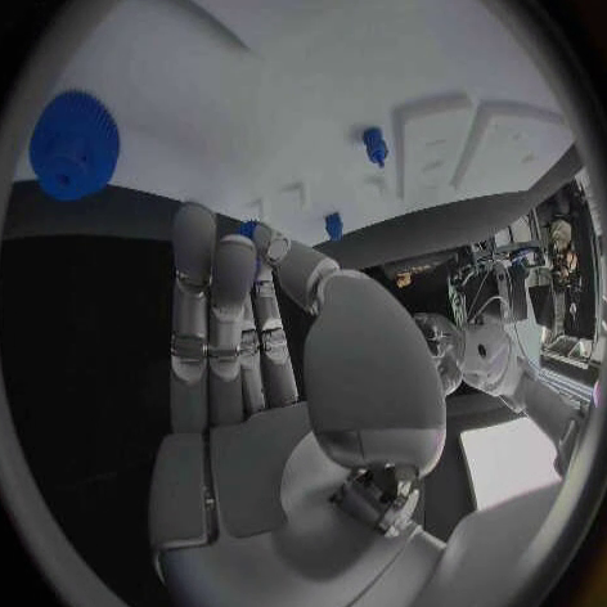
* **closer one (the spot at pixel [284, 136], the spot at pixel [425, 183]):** the spot at pixel [284, 136]
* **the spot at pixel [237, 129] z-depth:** 7.4 centimeters
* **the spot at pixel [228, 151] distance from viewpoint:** 8.6 centimeters
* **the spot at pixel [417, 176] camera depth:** 12.3 centimeters
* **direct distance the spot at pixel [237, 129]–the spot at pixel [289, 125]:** 3.0 centimeters
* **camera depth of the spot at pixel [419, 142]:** 8.4 centimeters
